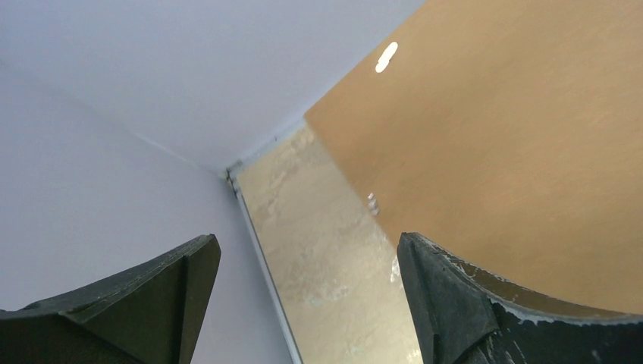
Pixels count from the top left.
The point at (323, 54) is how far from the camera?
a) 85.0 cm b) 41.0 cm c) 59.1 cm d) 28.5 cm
c
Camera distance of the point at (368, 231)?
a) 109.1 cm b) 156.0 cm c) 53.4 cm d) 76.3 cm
c
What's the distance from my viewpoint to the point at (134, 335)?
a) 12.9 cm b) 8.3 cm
b
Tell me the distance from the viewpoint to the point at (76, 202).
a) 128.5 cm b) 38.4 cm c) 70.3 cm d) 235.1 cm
b
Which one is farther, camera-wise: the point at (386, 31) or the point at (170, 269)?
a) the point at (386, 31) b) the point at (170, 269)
a
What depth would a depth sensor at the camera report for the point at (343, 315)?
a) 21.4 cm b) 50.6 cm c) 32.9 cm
b
